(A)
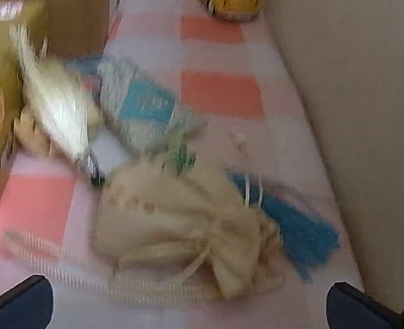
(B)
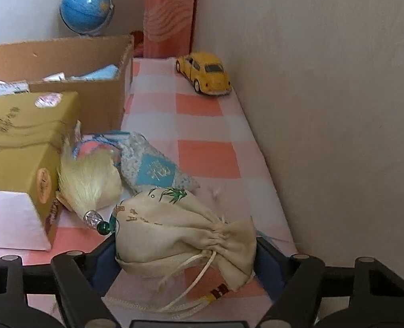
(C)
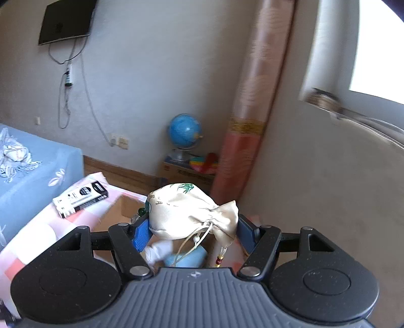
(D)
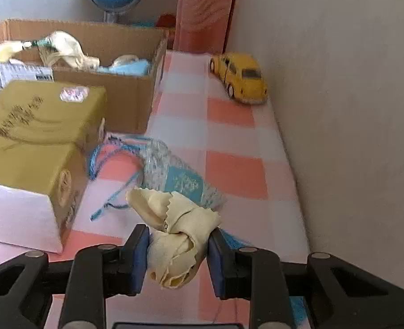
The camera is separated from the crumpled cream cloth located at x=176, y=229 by 13 cm.
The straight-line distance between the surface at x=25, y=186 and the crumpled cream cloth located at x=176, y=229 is 10 cm.
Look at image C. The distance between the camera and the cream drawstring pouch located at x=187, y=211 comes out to 12 cm.
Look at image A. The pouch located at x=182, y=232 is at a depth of 17 cm.
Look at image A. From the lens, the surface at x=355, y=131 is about 23 cm away.
